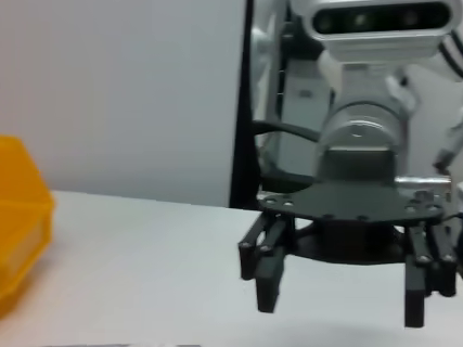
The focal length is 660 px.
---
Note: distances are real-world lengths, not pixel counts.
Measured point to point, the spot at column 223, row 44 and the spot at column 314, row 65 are 72 in apart.
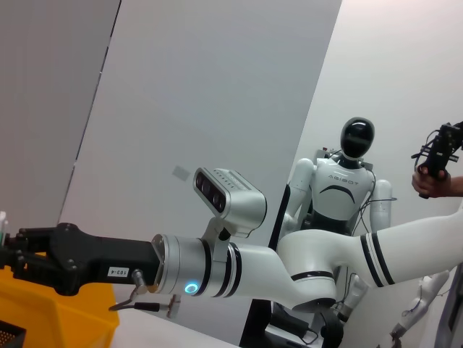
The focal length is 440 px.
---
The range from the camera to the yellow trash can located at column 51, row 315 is 18 in.
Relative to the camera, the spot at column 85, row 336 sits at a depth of 23 in.
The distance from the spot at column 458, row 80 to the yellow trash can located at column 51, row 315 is 105 in.
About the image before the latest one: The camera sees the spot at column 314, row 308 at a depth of 23 in.
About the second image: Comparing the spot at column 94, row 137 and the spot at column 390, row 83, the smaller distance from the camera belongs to the spot at column 94, row 137.
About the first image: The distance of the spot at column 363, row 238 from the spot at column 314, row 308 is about 7 in.
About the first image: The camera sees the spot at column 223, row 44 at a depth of 33 in.
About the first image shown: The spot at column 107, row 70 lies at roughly 33 in from the camera.
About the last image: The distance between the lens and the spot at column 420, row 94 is 101 in.
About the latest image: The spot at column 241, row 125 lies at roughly 33 in from the camera.
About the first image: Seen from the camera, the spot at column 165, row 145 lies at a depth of 34 in.
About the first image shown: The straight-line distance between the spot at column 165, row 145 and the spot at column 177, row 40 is 5 in.
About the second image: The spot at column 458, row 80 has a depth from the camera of 100 in.
